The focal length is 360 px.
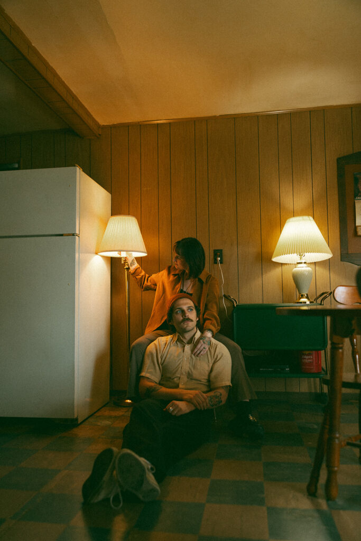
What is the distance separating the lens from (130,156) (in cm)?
316

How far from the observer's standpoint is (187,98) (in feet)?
9.25

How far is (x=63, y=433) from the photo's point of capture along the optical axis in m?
2.13

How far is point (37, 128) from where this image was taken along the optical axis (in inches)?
125

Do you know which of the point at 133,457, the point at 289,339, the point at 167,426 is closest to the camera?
the point at 133,457

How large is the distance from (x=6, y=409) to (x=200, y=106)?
2.67 m

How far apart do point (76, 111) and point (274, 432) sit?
105 inches

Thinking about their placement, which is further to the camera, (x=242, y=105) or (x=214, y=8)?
(x=242, y=105)

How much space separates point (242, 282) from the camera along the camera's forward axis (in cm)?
295

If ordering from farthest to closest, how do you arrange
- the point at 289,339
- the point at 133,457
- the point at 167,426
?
the point at 289,339, the point at 167,426, the point at 133,457

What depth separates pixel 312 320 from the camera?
8.40 feet

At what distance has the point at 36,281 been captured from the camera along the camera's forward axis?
233cm

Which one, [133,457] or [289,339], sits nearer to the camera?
[133,457]

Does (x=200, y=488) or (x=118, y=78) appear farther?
(x=118, y=78)

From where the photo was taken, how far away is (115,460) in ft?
4.24

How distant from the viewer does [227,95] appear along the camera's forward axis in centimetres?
279

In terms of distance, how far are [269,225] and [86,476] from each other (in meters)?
2.21

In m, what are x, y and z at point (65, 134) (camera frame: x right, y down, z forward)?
(-1.04, -1.23, 3.23)

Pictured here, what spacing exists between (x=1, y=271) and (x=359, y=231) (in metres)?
2.68

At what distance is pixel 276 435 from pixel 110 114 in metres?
2.74

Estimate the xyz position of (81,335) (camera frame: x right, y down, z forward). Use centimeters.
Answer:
(-65, 43, 234)

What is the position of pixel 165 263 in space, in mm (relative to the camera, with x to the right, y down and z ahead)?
(-130, -61, 3029)

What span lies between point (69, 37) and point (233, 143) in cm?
148
